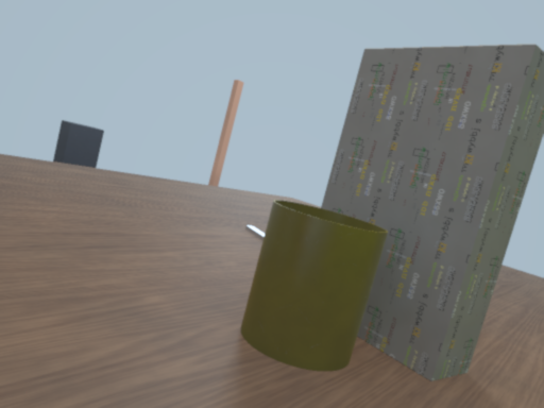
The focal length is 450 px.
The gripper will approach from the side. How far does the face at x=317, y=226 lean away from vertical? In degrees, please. 0°
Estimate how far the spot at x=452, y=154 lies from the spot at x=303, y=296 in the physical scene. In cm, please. 16.3 cm
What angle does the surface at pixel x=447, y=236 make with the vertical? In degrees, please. 0°
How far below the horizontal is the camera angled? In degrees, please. 6°
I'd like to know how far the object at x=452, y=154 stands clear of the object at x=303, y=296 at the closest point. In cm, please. 3.1 cm
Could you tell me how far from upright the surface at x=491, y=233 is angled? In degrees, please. 0°
